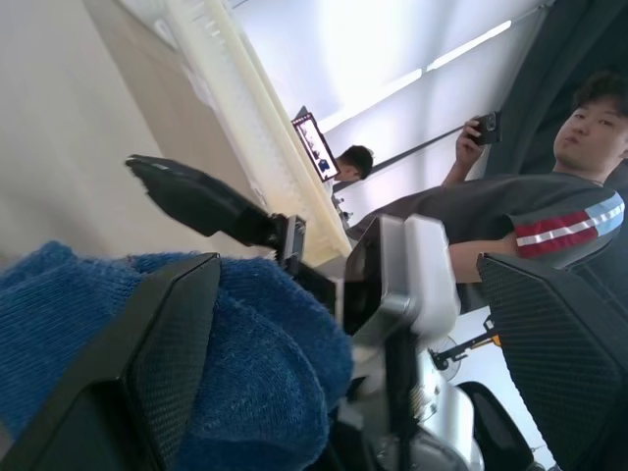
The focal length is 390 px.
camera depth of the seated person @ (549, 197): 91.0 cm
point-to-point distance the seated person @ (549, 197)–the point at (8, 188): 101.8 cm
estimated depth of the point at (562, 260): 84.5 cm
viewer distance to the point at (8, 188): 15.3 cm
nearer the camera, the point at (17, 323) or the point at (147, 105): the point at (17, 323)
depth reading for the point at (230, 381): 9.9 cm
d(the point at (17, 323), the point at (161, 73)): 40.7 cm
the point at (161, 73) observed depth: 43.2 cm
